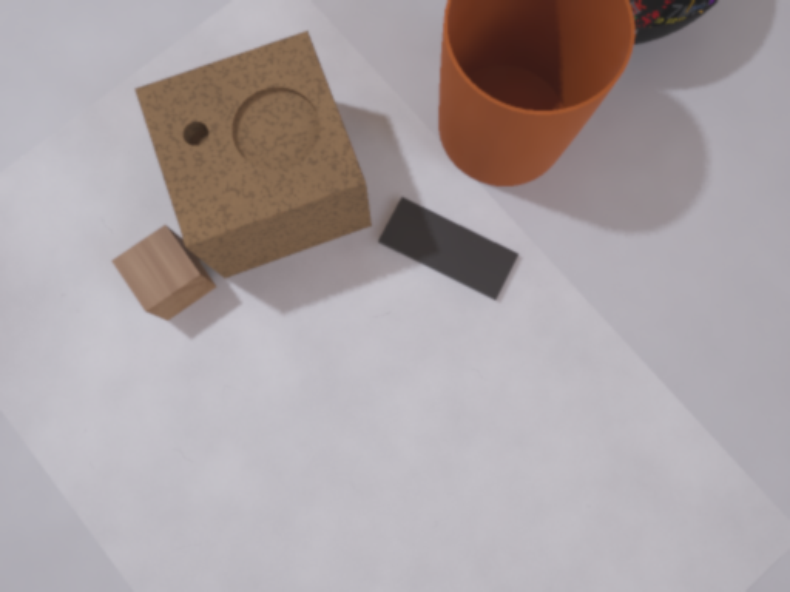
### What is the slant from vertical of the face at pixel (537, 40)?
3 deg

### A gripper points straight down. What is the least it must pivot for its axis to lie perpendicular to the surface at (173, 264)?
0 deg

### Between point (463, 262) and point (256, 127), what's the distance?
4 inches

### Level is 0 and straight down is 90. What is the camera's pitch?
80 deg

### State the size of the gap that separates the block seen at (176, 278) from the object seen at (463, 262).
3 inches

